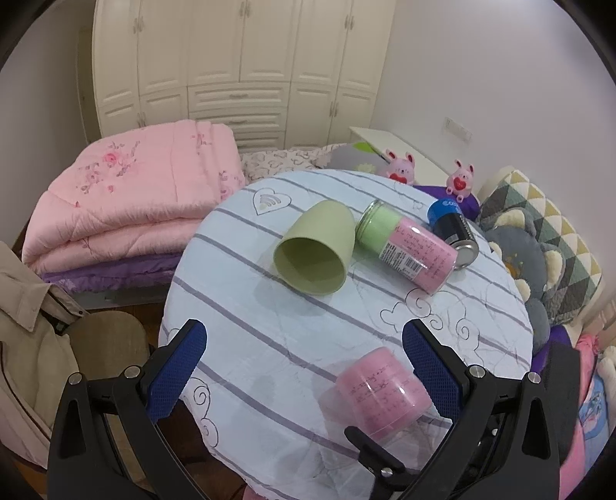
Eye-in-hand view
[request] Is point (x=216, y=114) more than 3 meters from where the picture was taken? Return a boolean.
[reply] False
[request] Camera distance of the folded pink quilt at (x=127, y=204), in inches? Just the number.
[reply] 22.2
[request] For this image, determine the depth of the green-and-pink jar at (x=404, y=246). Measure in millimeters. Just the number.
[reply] 263
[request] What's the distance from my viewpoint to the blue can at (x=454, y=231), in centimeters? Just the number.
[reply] 29.7
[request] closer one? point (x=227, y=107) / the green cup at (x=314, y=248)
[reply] green cup at (x=314, y=248)
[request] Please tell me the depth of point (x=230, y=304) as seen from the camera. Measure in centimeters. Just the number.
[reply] 23.8
